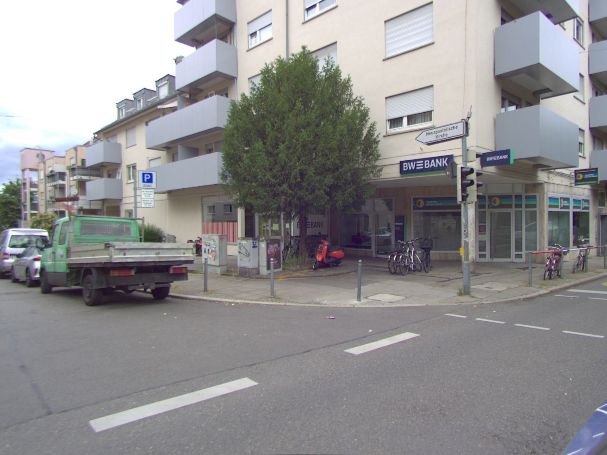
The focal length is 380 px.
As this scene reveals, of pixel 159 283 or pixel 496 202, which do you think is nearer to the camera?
pixel 159 283

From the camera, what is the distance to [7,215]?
62909mm

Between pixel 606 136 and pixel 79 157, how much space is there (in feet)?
140

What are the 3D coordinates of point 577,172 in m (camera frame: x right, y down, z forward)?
(13.62, -2.62, 18.53)

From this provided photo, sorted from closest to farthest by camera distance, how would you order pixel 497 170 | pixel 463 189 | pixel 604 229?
1. pixel 463 189
2. pixel 497 170
3. pixel 604 229

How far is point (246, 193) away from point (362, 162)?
419 cm

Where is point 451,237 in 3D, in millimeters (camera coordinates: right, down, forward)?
(6707, 431, 17025)

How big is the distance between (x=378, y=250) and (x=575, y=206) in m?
10.2

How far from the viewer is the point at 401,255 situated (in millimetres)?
12323

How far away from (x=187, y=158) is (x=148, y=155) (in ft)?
27.3

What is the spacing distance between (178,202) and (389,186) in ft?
47.9

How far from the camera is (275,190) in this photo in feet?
38.2

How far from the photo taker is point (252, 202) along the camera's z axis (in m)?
11.7

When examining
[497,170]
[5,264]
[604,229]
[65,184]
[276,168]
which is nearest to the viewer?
[276,168]

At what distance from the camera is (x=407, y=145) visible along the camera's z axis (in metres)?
13.9

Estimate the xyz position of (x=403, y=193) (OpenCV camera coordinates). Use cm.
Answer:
(462, -152, 1739)

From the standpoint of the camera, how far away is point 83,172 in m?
35.3

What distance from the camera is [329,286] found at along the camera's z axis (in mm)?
10207

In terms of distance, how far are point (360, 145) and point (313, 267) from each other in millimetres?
4458

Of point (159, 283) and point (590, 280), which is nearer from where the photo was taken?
point (159, 283)

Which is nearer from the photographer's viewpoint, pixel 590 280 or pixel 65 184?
pixel 590 280

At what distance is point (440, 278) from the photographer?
456 inches

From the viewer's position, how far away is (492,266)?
1457 cm
